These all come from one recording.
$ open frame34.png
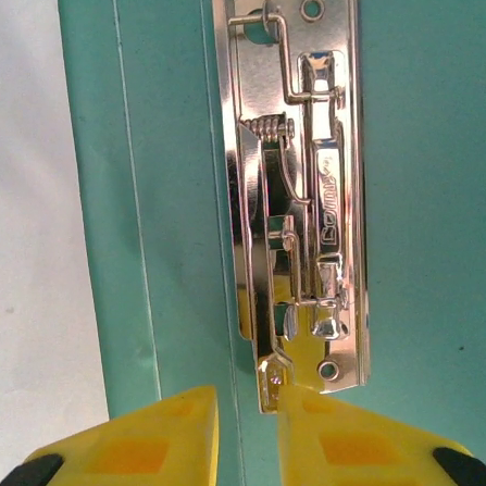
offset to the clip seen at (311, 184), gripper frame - Right 0.01 m / up 0.04 m / forward 0.02 m.
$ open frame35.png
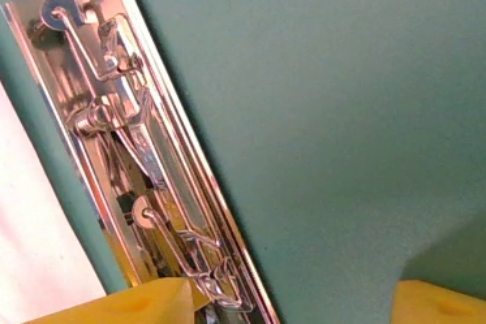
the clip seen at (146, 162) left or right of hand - Left.
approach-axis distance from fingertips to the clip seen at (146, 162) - 0.03 m.
